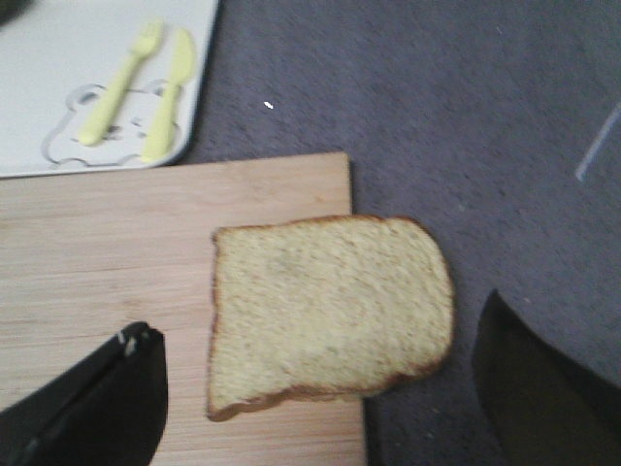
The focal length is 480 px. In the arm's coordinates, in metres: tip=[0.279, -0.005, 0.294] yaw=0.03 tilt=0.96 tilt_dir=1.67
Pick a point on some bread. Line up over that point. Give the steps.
Bread: at (333, 305)
Spot straight below the gripper: (353, 459)
Gap right in the picture ≈ -0.006 m
Gap up in the picture ≈ 0.079 m
Picture right, in the arm's axes = (cos(yaw), sin(yaw)) = (cos(0.03), sin(0.03)) = (1.000, 0.030)
Picture up, in the arm's axes = (-sin(yaw), cos(yaw)) = (-0.030, 1.000)
Move = gap right × picture right + gap up × picture up = -0.006 × (1.000, 0.030) + 0.079 × (-0.030, 1.000) = (-0.008, 0.079) m
Goal = tip + move = (0.279, -0.005) + (-0.008, 0.079) = (0.271, 0.074) m
Length of the move = √((-0.008)² + 0.079²) = 0.079 m
Lined up to begin with (within 0.02 m)? 0.079 ≥ 0.02, so no
